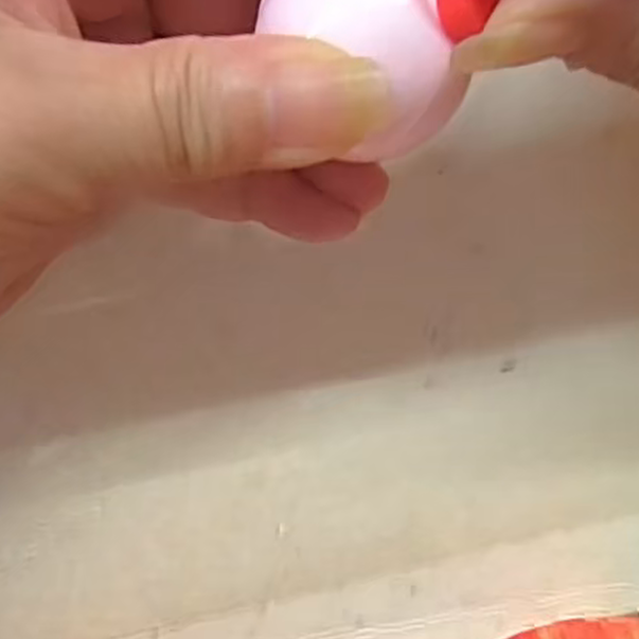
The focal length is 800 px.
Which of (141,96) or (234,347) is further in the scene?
(234,347)

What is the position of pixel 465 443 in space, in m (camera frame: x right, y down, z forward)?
(0.034, 0.029, 0.197)

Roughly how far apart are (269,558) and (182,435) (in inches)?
1.45

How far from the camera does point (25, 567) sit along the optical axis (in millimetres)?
189

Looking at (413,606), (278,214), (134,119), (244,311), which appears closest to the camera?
(134,119)

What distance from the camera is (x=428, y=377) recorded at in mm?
194

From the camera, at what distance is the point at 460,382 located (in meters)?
0.20

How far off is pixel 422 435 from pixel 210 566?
0.06 meters

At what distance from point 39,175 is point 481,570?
152 millimetres

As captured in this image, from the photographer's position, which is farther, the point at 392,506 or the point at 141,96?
the point at 392,506

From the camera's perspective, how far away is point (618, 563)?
8.30 inches

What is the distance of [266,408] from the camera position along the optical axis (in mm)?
191

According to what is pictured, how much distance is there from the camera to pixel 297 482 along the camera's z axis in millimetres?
194

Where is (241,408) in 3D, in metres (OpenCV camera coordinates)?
(-0.019, 0.021, 0.190)

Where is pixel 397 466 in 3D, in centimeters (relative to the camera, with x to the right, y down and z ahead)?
(1.8, 3.5, 19.6)

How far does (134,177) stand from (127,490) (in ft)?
0.33

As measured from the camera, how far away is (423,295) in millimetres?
191

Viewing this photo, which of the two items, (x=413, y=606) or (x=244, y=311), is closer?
(x=244, y=311)

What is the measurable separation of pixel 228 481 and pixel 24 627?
0.06 m

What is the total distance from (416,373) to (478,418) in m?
0.02

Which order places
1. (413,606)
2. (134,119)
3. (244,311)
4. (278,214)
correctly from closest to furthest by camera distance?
(134,119), (278,214), (244,311), (413,606)

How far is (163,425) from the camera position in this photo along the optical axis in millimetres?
188

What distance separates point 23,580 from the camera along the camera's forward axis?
18.9 centimetres
